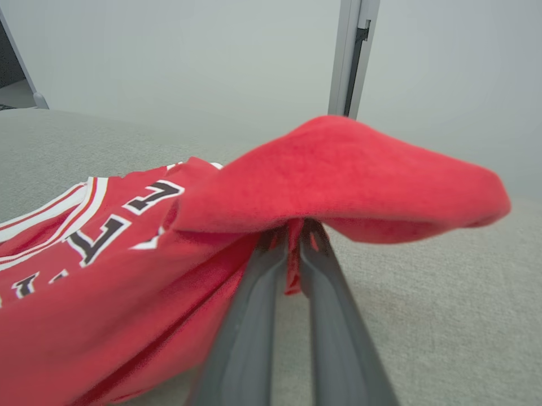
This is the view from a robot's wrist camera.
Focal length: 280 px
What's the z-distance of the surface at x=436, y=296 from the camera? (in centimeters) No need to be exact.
Approximately 19 cm.

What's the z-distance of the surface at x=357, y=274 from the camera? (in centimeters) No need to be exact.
Approximately 20 cm.

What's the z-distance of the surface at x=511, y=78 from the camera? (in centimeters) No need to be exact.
Approximately 43 cm.

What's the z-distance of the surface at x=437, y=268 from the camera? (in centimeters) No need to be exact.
Approximately 21 cm.

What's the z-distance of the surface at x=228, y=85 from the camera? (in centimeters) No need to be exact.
Approximately 65 cm.

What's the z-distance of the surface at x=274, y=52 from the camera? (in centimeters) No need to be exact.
Approximately 57 cm.

